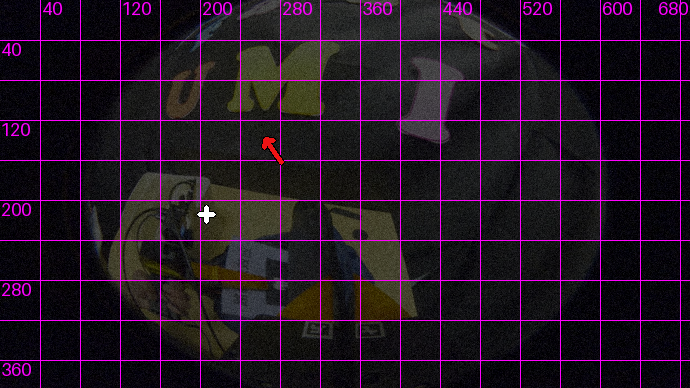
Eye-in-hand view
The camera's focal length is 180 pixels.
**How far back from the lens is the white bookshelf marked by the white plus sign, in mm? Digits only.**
374

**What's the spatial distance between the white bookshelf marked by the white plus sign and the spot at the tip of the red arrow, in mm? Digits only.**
333

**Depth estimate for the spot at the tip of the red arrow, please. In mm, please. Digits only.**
545

